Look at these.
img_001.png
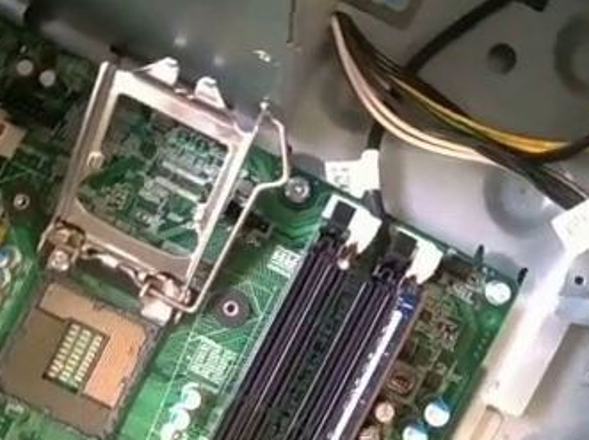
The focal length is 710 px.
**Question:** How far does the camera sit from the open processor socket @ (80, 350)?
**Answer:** About 21.9 centimetres.

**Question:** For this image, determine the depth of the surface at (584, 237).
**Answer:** About 20.6 centimetres from the camera.

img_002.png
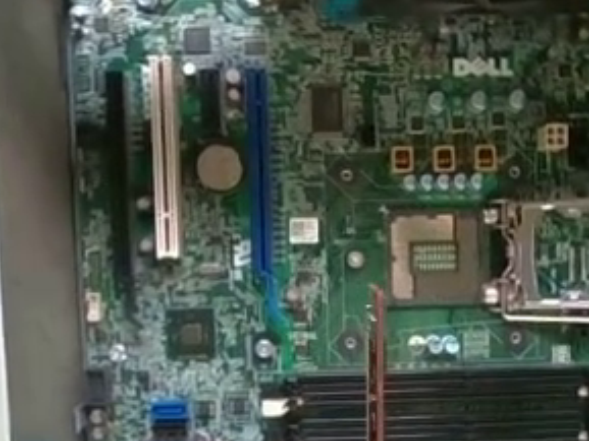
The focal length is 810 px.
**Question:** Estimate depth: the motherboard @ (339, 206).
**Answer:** Maybe 36.2 centimetres.

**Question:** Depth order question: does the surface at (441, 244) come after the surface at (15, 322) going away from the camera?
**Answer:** yes

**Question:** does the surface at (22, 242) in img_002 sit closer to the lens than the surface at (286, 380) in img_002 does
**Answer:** yes

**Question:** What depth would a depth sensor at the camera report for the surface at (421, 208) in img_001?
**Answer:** Looks like 23.7 centimetres.

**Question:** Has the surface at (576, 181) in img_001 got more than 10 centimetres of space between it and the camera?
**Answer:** yes

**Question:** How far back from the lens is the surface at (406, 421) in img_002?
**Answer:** The camera is 35.3 centimetres from the surface at (406, 421) in img_002.

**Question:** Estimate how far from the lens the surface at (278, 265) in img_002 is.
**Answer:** The depth is 36.1 centimetres.

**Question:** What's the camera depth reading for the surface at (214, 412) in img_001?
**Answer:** That's 22.0 centimetres.

